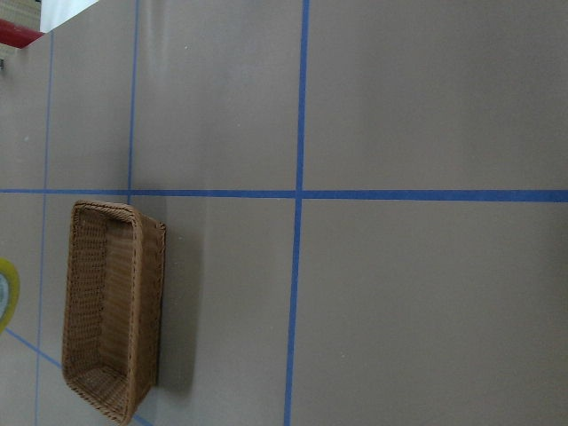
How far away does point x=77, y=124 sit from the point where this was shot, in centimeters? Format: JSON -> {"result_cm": 76.1}
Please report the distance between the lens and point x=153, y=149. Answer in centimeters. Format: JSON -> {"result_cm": 63.3}
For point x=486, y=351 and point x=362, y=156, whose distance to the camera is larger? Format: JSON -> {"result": "point x=362, y=156"}
